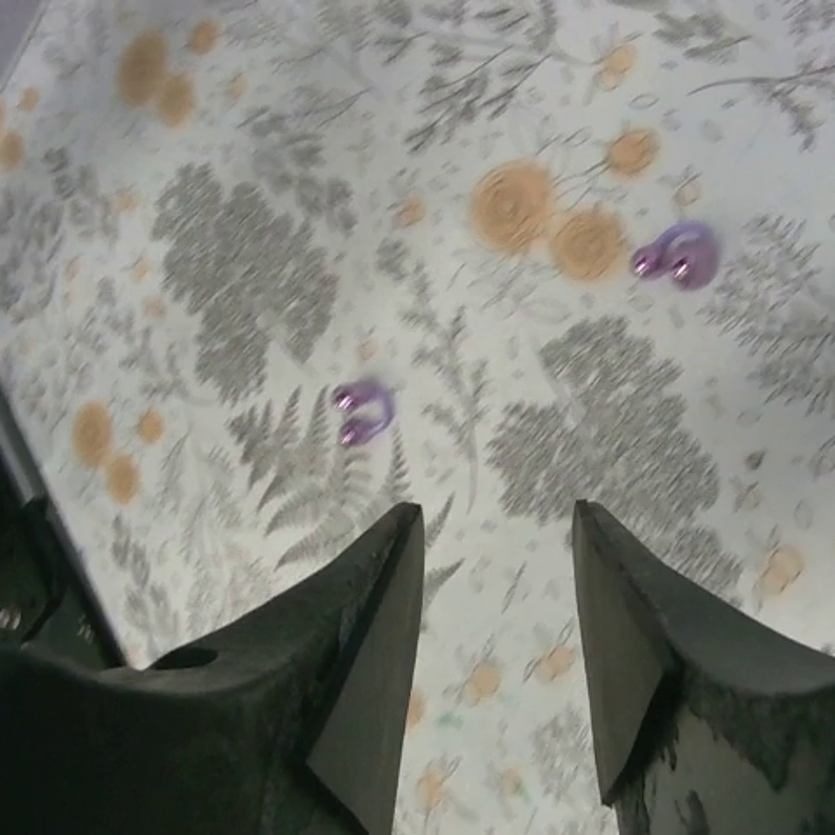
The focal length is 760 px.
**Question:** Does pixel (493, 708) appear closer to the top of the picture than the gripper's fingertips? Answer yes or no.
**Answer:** No.

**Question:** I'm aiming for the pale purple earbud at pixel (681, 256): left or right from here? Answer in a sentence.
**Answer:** In this image, the pale purple earbud at pixel (681, 256) sits on the gripper's right.

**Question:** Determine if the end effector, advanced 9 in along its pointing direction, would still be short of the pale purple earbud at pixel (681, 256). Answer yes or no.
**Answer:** no

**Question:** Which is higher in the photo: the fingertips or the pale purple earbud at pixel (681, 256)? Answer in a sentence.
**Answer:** In the photo, the pale purple earbud at pixel (681, 256) appears higher than the fingertips.

